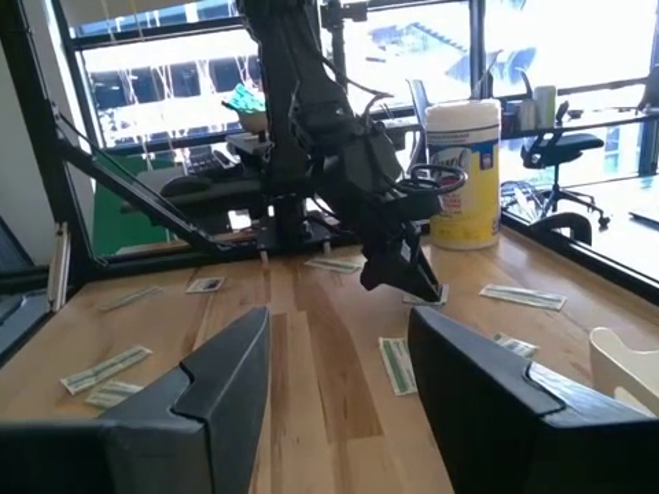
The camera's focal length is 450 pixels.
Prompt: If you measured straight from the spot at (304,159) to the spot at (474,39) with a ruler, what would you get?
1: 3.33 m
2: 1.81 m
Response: 1

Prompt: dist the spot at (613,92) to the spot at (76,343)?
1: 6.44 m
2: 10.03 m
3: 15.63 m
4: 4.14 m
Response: 4

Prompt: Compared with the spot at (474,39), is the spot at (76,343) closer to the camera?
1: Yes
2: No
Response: 1

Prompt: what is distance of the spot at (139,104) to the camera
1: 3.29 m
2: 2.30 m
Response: 1

